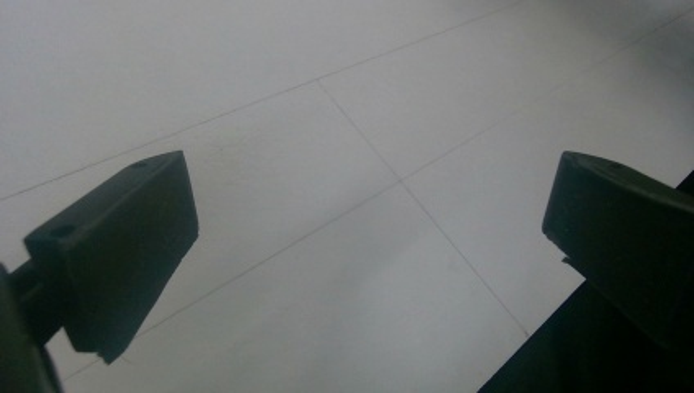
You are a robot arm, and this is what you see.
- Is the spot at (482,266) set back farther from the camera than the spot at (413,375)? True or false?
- true
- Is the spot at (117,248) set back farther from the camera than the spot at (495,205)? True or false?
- false
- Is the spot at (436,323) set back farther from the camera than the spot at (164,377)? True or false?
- true
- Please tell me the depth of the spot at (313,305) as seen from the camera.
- 17.2 cm
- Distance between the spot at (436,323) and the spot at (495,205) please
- 8.5 cm
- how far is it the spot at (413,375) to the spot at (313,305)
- 5.7 cm
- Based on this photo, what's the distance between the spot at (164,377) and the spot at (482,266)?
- 16.4 cm
